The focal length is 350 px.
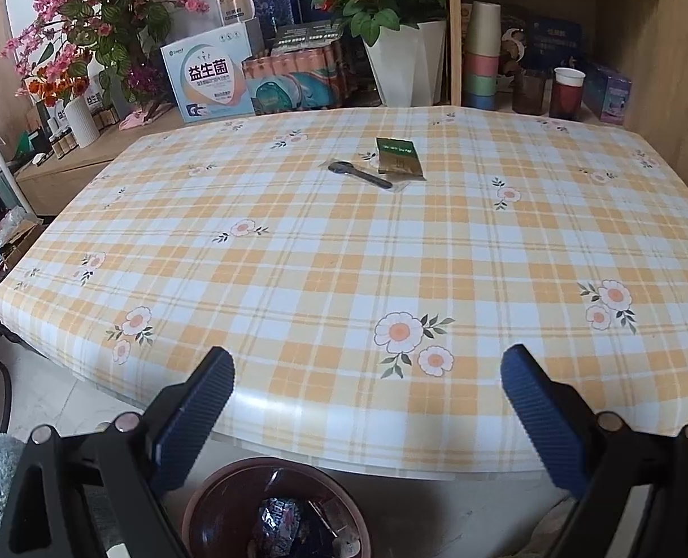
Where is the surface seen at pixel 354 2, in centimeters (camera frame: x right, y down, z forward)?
(0.9, -47.7, 46.3)

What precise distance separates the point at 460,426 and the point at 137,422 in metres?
0.209

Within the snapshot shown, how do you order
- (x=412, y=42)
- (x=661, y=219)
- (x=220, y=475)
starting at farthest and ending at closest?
(x=412, y=42), (x=220, y=475), (x=661, y=219)

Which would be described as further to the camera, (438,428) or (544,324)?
(544,324)

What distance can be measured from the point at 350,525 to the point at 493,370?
43.0 centimetres

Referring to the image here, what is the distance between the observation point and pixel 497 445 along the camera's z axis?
206mm

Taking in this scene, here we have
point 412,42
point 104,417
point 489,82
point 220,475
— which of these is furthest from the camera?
point 104,417

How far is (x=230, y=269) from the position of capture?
1.167ft

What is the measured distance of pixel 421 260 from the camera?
0.326 m

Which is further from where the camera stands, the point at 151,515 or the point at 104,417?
the point at 104,417

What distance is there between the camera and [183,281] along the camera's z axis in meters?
0.353

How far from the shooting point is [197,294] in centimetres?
33.8

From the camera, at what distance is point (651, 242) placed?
289mm

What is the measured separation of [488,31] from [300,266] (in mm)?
544

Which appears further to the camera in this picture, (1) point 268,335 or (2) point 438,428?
(1) point 268,335

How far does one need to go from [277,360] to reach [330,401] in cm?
5.8

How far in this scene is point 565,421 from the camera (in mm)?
66

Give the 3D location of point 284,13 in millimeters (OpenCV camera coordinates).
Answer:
(-159, -645, 662)

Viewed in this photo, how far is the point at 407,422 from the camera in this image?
0.227 meters

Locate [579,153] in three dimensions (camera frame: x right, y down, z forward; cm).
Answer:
(37.0, -19.3, 43.0)

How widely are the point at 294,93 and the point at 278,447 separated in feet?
2.124

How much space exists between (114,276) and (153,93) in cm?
90.9

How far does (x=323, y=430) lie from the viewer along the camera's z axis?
23.7 cm
